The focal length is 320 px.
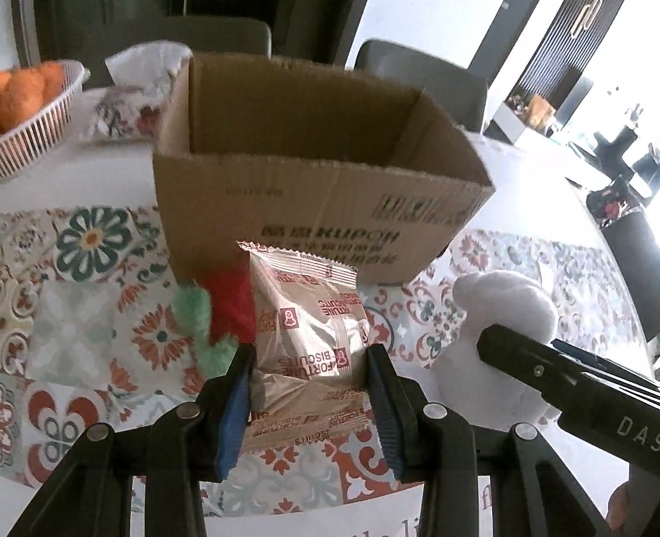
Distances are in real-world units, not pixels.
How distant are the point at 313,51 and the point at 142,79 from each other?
1.295 metres

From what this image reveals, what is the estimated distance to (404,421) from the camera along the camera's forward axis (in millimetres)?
77

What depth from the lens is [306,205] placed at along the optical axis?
190 millimetres

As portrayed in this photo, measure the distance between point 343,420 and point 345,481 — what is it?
0.144 meters

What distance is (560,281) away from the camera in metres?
0.435

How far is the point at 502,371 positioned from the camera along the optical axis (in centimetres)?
12.3

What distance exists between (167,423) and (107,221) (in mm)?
292

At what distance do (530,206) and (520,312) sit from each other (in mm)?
529

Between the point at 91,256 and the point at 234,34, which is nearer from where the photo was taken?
the point at 91,256

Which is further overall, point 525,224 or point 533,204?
point 533,204

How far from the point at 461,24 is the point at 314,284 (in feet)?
5.101

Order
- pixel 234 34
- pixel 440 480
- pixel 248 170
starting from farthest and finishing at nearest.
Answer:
pixel 234 34 > pixel 248 170 > pixel 440 480

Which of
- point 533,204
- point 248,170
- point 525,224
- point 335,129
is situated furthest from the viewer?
point 533,204

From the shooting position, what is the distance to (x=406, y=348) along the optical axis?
292 mm

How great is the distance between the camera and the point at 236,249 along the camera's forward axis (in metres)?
0.218

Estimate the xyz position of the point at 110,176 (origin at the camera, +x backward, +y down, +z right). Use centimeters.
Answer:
(-29.8, -11.1, -26.0)

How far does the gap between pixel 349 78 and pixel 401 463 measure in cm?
29.5

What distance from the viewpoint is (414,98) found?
285 millimetres

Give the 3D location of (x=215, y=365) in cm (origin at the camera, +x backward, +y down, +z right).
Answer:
(-19.1, 6.4, -7.5)

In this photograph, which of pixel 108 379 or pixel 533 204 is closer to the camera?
pixel 108 379

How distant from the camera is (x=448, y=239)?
0.840ft

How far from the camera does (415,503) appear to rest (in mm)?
212

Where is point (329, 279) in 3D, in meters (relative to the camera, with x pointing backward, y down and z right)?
(-0.124, 0.004, 0.000)
